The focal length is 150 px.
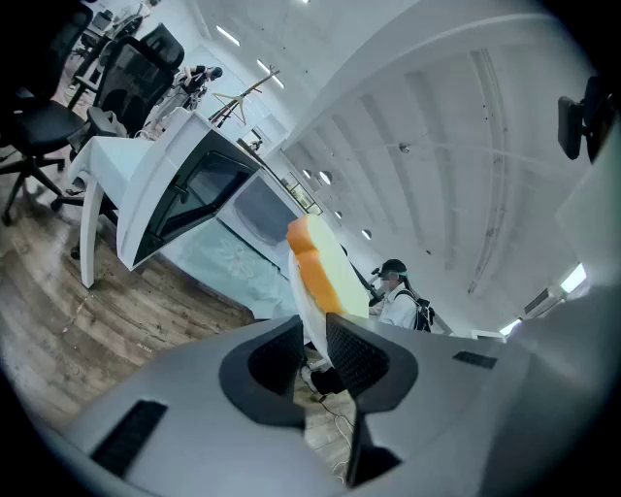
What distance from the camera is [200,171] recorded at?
166mm

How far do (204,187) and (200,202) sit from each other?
8.1cm

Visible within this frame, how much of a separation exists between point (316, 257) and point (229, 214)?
482 mm

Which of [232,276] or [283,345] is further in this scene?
[232,276]

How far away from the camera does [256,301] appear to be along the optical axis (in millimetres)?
461

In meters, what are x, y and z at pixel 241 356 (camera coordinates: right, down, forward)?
(-0.032, 0.050, 0.053)

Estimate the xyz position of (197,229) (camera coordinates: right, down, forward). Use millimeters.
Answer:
(-334, -48, 365)

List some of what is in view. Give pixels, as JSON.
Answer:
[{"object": "bread", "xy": [325, 267]}]

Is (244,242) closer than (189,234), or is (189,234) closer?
(189,234)

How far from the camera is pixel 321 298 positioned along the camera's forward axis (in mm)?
113

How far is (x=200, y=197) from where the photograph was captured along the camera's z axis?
27.4 cm

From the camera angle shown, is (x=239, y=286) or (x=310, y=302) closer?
(x=310, y=302)

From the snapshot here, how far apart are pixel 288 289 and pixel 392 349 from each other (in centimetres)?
55.5

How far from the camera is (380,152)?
2912 millimetres

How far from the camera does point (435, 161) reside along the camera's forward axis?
78.66 inches

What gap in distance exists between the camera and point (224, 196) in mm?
409

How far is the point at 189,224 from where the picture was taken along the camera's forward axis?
287 millimetres

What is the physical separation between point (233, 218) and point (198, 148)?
40.0 centimetres
